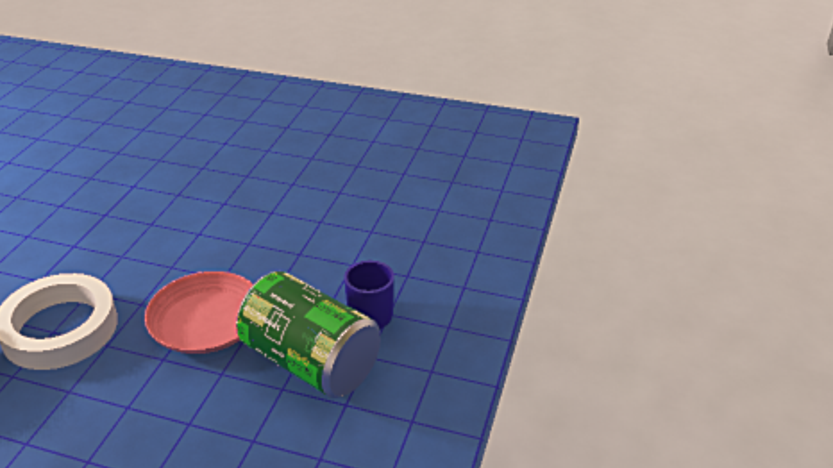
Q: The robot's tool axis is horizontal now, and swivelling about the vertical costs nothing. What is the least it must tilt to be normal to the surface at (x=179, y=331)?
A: About 90°
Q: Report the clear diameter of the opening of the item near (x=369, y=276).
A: About 4 cm
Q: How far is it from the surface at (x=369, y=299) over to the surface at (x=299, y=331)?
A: About 9 cm
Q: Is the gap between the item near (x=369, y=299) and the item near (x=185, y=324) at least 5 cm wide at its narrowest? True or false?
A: True
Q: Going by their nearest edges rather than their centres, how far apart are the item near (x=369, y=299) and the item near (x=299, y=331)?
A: About 2 cm
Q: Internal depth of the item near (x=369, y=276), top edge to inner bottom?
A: About 5 cm
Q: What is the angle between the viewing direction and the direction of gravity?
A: About 52°
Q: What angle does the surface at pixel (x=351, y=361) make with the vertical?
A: About 0°
